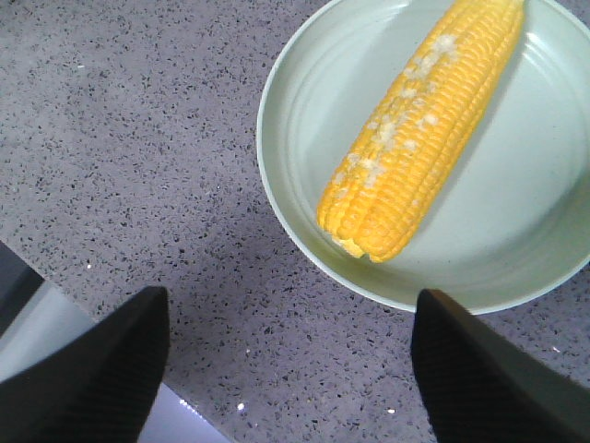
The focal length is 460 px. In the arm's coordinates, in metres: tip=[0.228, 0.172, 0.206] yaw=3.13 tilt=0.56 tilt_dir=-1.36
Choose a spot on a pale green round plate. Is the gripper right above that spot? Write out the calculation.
Pale green round plate: at (502, 237)
Spot straight below the gripper: (322, 304)
Gap right in the image: about 0.093 m
Gap up in the image: about 0.037 m
Image right, in the arm's axes = (cos(yaw), sin(yaw)) = (cos(3.13), sin(3.13)) = (-1.000, 0.012)
Image up, in the arm's axes = (-sin(yaw), cos(yaw)) = (-0.012, -1.000)
Move = gap right * image right + gap up * image up = 0.093 * (-1.000, 0.012) + 0.037 * (-0.012, -1.000) = (-0.093, -0.036) m
New position = tip + move = (0.228, 0.172) + (-0.093, -0.036) = (0.135, 0.136) m
Length of the move = sqrt((-0.093)^2 + (-0.036)^2) = 0.100 m
Lined up (within 0.02 m)? 0.100 >= 0.02, so no
